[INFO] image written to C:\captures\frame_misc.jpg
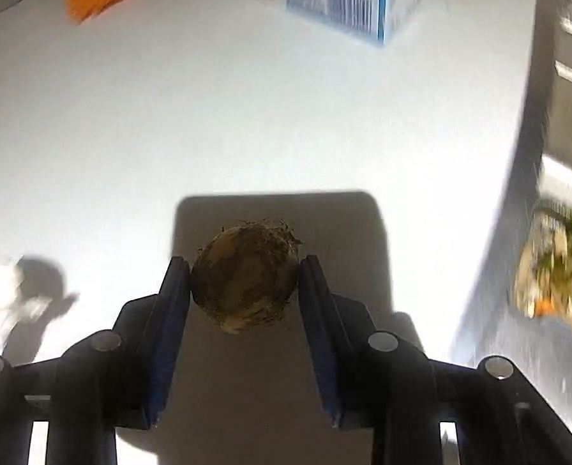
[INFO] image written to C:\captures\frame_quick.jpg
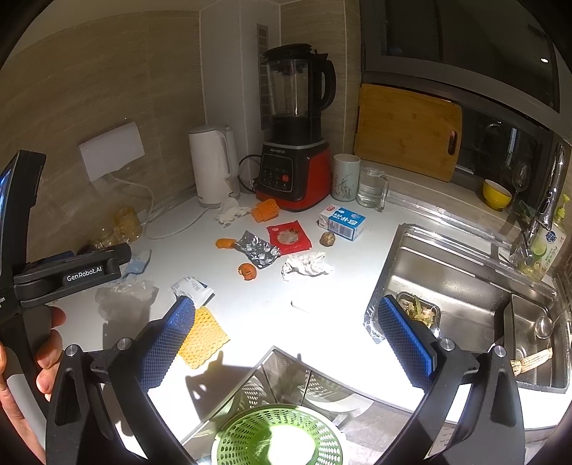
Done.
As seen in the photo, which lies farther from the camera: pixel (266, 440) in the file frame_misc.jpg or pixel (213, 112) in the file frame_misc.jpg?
Pixel (213, 112) in the file frame_misc.jpg

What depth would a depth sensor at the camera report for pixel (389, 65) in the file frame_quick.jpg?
~21in

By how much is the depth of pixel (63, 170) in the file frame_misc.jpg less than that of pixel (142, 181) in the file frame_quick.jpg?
14in

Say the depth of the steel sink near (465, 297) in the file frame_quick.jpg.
~21in

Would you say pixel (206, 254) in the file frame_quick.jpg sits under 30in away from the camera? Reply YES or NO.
YES

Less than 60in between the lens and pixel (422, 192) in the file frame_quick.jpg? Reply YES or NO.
YES

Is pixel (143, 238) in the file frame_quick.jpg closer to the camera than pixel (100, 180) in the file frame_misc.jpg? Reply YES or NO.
NO

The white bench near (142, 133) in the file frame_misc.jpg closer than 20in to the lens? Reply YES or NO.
YES

